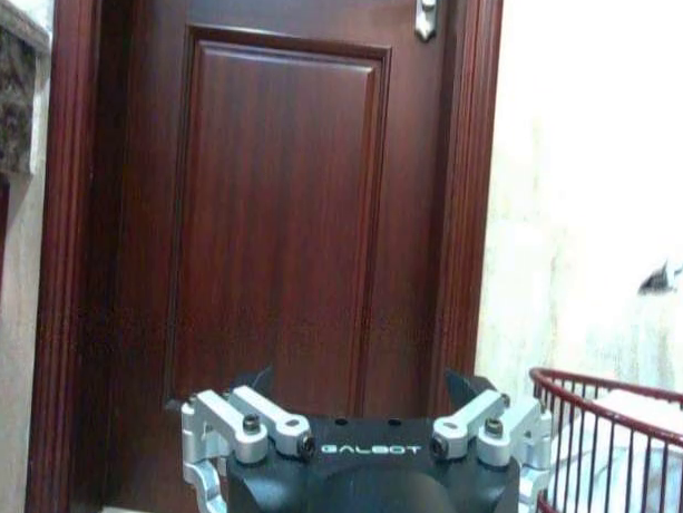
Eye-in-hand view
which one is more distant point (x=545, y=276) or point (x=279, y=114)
point (x=279, y=114)

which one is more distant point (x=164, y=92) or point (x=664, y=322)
point (x=164, y=92)

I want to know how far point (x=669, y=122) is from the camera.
65.0 cm

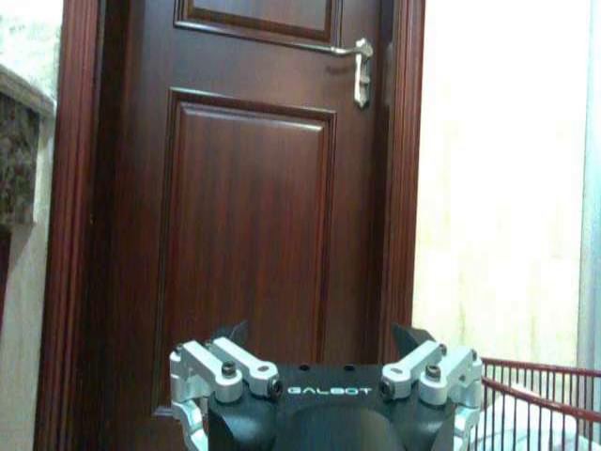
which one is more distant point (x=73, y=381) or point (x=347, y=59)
point (x=347, y=59)

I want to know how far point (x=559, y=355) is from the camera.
78.0 cm

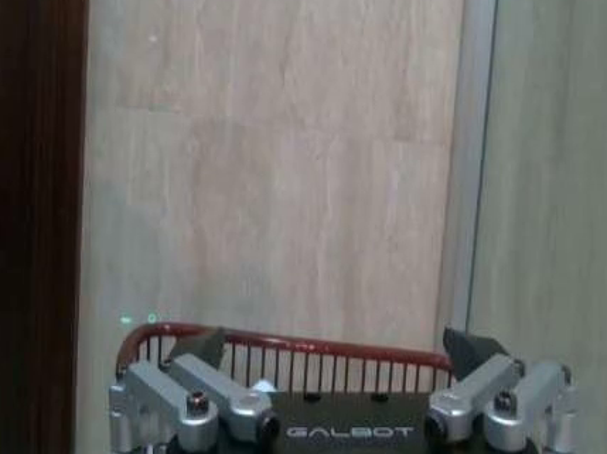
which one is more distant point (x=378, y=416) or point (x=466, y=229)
point (x=466, y=229)

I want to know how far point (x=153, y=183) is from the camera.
56.7 cm

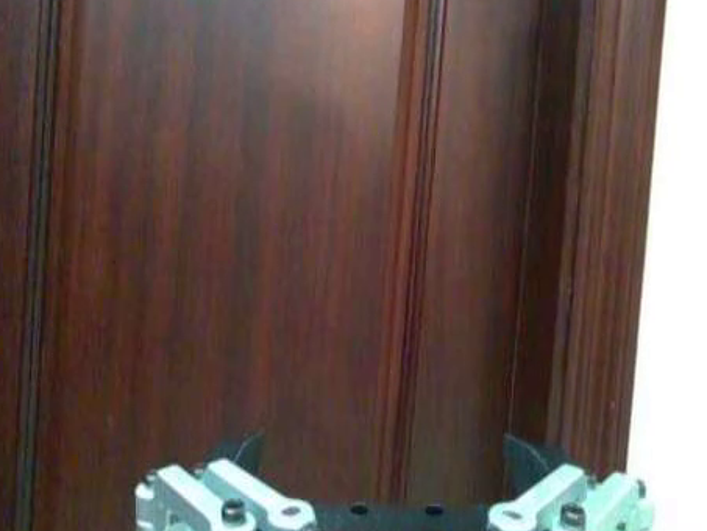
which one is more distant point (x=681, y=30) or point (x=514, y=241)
point (x=514, y=241)

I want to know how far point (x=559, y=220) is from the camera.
50.1 cm

